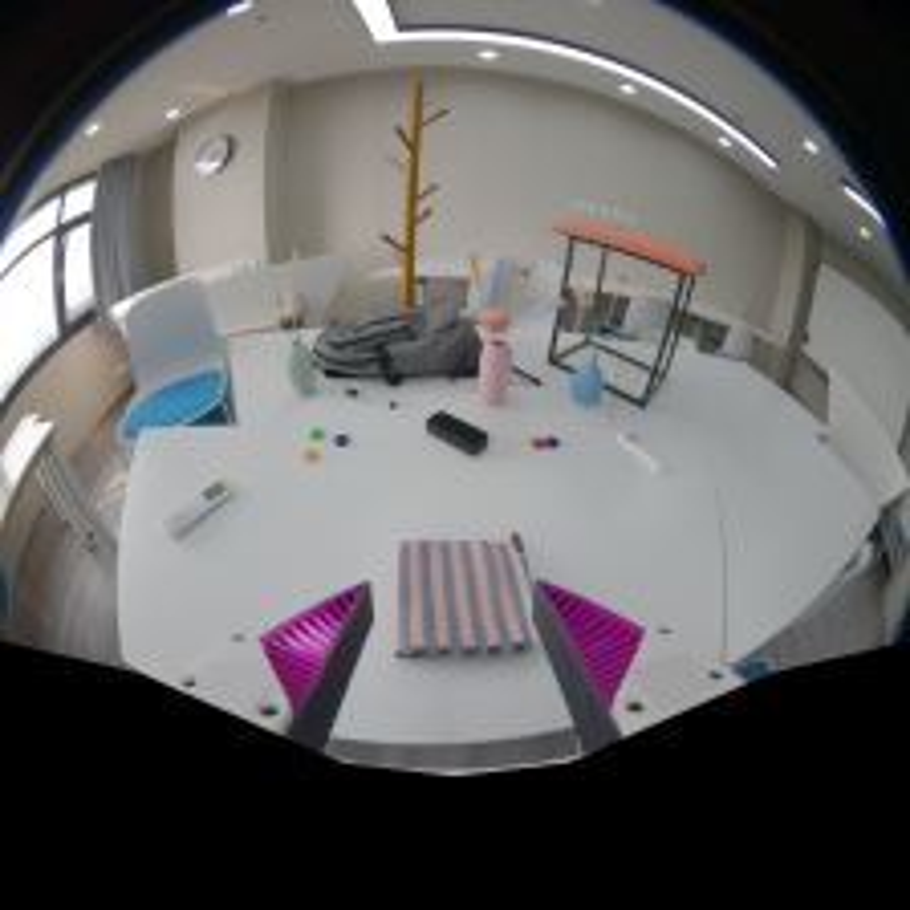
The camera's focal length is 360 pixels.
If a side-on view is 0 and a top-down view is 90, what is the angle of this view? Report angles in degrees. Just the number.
39
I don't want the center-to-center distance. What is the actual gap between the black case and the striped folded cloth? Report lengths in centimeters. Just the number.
21.5
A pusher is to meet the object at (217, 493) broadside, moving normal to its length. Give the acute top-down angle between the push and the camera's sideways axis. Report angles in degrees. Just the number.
30
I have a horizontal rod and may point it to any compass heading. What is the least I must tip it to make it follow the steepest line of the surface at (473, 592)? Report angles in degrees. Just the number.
3
